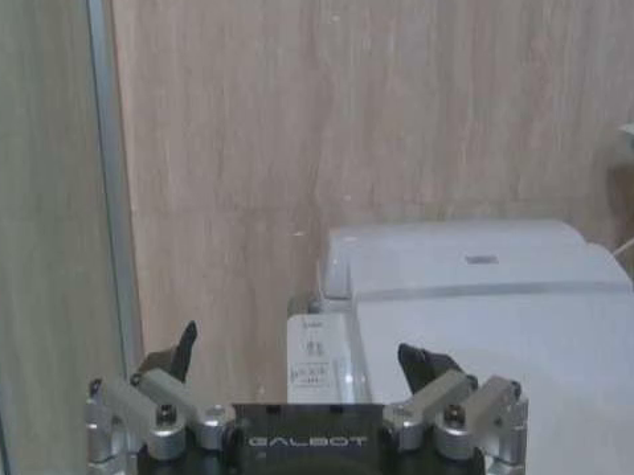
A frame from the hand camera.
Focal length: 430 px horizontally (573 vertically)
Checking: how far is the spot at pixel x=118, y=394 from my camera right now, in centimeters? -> 14.7 cm.
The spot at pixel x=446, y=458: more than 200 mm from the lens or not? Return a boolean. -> False
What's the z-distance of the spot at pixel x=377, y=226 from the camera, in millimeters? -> 813 mm.
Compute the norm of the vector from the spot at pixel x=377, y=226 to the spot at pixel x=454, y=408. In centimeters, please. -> 67.5 cm.
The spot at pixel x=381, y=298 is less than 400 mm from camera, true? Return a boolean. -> False
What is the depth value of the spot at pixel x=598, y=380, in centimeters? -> 53.1 cm.
